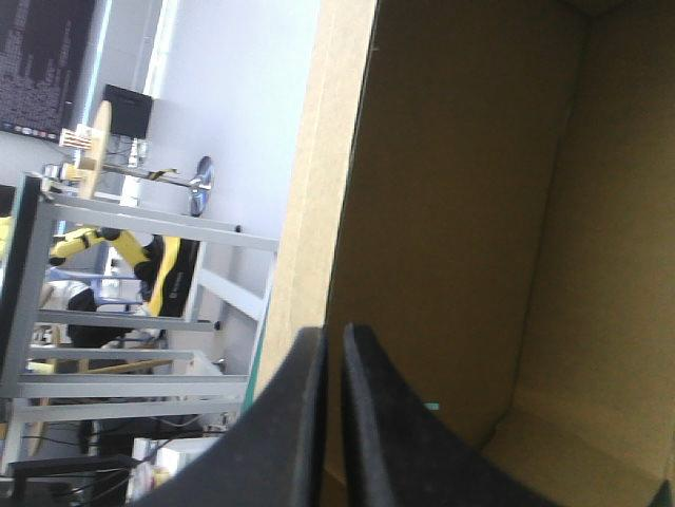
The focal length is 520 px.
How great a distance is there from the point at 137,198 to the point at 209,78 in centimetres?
140.5

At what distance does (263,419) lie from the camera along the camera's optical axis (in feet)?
0.258

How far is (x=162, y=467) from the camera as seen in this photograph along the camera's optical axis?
4.875 feet

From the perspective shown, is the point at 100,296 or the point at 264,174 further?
the point at 100,296

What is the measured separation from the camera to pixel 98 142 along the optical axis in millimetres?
3461

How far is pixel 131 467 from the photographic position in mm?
1684

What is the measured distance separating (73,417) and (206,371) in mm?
967

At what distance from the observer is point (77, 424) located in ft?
7.484

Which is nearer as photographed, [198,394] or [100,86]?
[198,394]

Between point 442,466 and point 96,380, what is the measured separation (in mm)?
2113

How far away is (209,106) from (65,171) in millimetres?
1218

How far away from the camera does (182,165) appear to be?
4420 millimetres

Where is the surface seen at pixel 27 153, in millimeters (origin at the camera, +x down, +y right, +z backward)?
(-743, -3061, -5289)

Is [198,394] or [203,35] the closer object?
[198,394]

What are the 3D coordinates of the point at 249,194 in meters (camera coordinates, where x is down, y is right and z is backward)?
(-0.202, -0.514, -3.203)

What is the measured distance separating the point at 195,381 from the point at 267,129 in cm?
160.7

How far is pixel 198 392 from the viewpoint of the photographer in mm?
2185

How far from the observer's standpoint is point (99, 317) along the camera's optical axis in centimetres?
299.7

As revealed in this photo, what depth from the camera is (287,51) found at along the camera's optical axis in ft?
10.435

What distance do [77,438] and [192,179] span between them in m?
2.276

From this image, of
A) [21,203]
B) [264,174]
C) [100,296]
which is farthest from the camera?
[100,296]

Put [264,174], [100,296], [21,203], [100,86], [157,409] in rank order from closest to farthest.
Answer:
[21,203] < [157,409] < [264,174] < [100,296] < [100,86]

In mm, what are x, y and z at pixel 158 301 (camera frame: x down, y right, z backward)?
(484, -1142, -3431)
